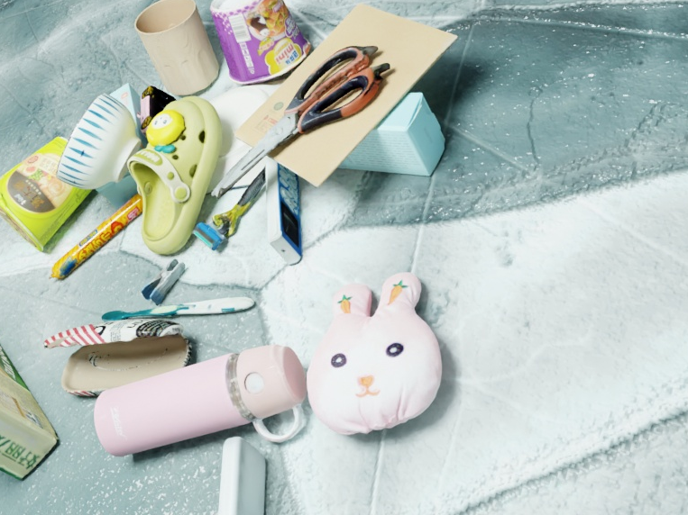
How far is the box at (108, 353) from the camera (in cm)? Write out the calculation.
Edges: (61, 384), (189, 341)
Real size across the line of sight ≈ 14.0 cm
Size in the image = √((189 - 61)² + (384 - 341)²) = 135 px
Focal length ≈ 830 px
Distance from the camera = focal length · real size / size in the image = 830 · 14.0 / 135 = 86.1 cm
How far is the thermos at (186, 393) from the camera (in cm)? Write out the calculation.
Edges: (93, 410), (306, 391)
Real size across the line of sight ≈ 19.9 cm
Size in the image = √((306 - 93)² + (410 - 391)²) = 214 px
Distance from the camera = focal length · real size / size in the image = 830 · 19.9 / 214 = 77.2 cm
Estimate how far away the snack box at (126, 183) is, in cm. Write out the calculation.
Edges: (133, 85), (114, 207)
Real size across the line of sight ≈ 16.1 cm
Size in the image = √((133 - 114)² + (207 - 85)²) = 123 px
Distance from the camera = focal length · real size / size in the image = 830 · 16.1 / 123 = 108.6 cm
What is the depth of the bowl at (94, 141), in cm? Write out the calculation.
Edges: (124, 104), (81, 188)
Real size across the line of sight ≈ 11.2 cm
Size in the image = √((124 - 81)² + (188 - 104)²) = 94 px
Distance from the camera = focal length · real size / size in the image = 830 · 11.2 / 94 = 98.9 cm
